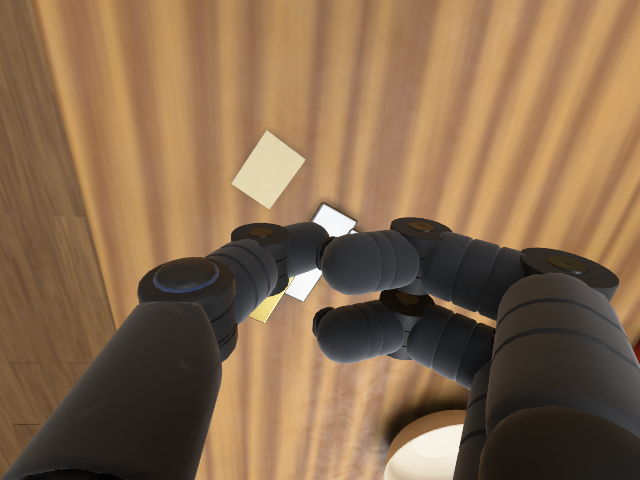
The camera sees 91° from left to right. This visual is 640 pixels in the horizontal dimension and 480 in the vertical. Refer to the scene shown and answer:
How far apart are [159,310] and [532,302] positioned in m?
0.089

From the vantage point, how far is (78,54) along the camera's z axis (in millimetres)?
287

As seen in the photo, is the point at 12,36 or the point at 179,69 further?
the point at 12,36

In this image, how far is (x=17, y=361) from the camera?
63.76 inches

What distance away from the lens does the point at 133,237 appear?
0.364 metres

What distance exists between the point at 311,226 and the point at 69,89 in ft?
1.028

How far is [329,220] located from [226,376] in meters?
0.287

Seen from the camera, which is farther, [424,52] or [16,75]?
[16,75]

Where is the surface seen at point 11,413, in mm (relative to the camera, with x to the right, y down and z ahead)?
(-1745, 982, 1772)

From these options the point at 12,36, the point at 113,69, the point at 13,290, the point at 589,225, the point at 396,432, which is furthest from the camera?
the point at 13,290

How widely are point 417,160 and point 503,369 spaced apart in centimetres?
31.2

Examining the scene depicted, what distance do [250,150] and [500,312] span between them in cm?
29.7

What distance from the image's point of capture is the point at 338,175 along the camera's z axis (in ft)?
1.130

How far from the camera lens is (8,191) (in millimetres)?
1259

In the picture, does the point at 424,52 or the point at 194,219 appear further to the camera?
the point at 194,219

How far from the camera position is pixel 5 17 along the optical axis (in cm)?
102.6

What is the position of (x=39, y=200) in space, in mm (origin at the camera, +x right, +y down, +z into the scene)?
(-1146, -161, 1279)

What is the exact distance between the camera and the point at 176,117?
313mm

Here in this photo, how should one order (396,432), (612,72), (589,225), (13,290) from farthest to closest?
1. (13,290)
2. (396,432)
3. (589,225)
4. (612,72)

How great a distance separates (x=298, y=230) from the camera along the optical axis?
13.8 cm

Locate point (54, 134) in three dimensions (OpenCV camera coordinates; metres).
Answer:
(-0.999, -0.397, 1.179)

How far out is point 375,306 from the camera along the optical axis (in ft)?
0.385

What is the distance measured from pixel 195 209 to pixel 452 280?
0.318m
